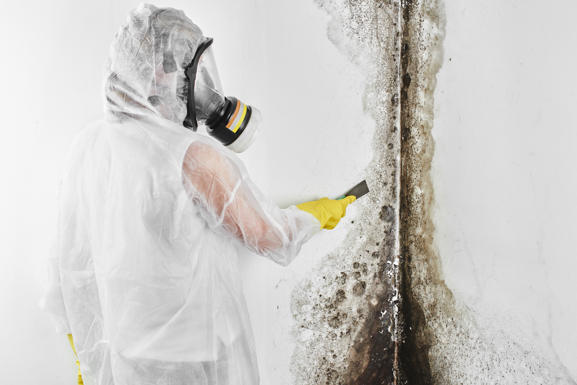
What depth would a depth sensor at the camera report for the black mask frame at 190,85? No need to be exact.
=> 75 cm.
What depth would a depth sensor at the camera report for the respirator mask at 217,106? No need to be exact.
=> 84 cm.
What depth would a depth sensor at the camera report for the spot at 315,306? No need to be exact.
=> 123 cm.
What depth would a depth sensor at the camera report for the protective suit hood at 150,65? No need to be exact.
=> 71 cm.
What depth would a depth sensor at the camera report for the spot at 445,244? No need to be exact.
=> 111 cm.
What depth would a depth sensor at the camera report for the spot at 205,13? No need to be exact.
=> 105 cm.
